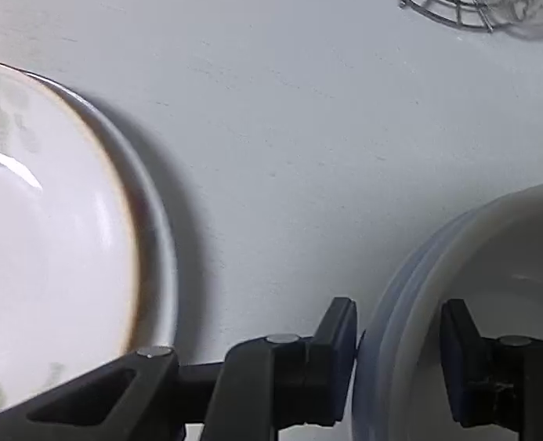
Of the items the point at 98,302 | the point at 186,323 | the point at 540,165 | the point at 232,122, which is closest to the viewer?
the point at 98,302

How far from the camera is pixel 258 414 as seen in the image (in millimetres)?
82

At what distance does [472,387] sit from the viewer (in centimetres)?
10.1

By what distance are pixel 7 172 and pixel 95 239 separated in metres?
0.063

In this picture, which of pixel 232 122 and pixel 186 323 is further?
pixel 232 122

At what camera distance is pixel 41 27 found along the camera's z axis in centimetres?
30.6

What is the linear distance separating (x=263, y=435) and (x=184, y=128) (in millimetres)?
254

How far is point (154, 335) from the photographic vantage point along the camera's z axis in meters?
0.252

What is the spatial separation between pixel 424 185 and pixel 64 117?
0.676 ft

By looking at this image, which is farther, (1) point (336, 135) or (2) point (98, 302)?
(1) point (336, 135)

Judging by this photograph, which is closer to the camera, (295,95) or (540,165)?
(295,95)

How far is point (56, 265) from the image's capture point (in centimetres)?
27.2

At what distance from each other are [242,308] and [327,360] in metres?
0.193

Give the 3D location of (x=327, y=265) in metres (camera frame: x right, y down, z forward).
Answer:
(0.029, 0.024, 0.315)

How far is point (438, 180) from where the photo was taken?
0.343 m

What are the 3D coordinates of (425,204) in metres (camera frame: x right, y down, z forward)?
(0.090, -0.009, 0.338)

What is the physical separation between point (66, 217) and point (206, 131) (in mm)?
90

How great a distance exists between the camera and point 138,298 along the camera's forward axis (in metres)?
0.239

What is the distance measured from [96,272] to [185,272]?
0.050 metres

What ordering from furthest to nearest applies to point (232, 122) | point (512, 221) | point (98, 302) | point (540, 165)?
1. point (540, 165)
2. point (232, 122)
3. point (98, 302)
4. point (512, 221)

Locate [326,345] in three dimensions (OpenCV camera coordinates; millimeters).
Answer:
(10, 24, 113)

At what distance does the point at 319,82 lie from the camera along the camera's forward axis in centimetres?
33.9

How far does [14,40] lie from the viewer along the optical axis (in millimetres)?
300
